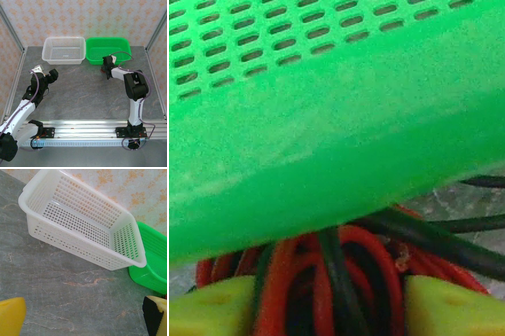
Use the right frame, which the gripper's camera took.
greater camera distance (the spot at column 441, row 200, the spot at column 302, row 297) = the spot at column 441, row 200
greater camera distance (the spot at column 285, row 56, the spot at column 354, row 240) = the spot at column 285, row 56
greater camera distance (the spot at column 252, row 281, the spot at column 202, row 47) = the spot at column 202, row 47
